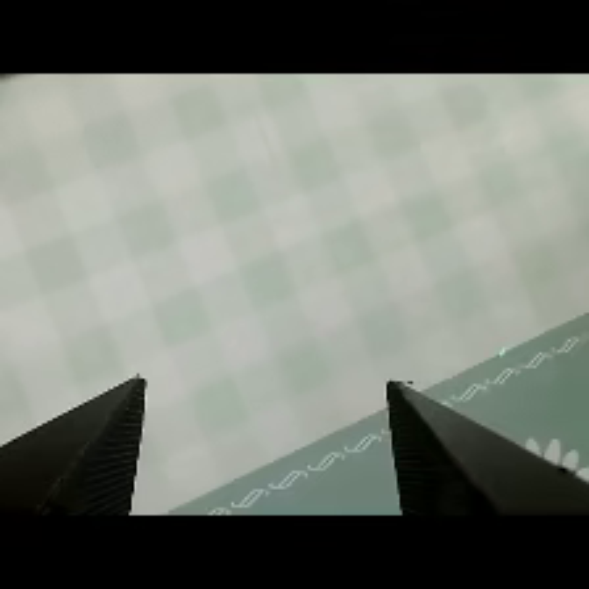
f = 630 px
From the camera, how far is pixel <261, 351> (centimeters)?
52.4 centimetres
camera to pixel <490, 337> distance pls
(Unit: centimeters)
55.7 centimetres
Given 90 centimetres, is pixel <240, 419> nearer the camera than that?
yes
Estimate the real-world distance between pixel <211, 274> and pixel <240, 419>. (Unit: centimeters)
12.1 centimetres
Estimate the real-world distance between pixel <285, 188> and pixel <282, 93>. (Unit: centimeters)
8.4 centimetres
